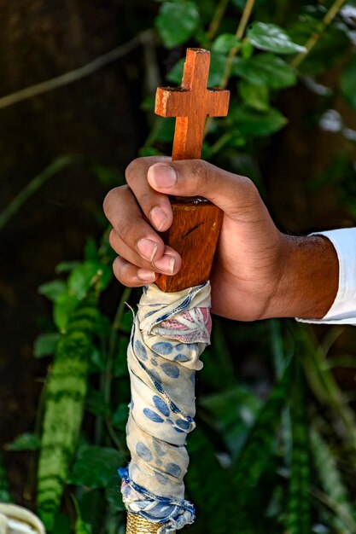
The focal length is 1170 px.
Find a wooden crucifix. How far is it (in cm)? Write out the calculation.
Position in the image: (189, 146)
Opposite edges: (190, 286), (194, 49)
Size in the image = √((194 - 190)² + (286 - 49)²) = 237 px
Actual size ≈ 14.1 cm
Depth = focal length · actual size / size in the image = 1170 · 14.1 / 237 = 69.6 cm
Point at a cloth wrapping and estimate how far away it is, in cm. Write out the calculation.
Position in the image: (164, 402)
Opposite edges: (159, 533), (172, 293)
Size in the image = √((172 - 159)² + (533 - 293)²) = 240 px
Actual size ≈ 14.7 cm
Depth = focal length · actual size / size in the image = 1170 · 14.7 / 240 = 71.7 cm
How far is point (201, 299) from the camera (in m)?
0.723
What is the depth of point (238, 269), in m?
0.803
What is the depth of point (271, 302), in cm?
85.1
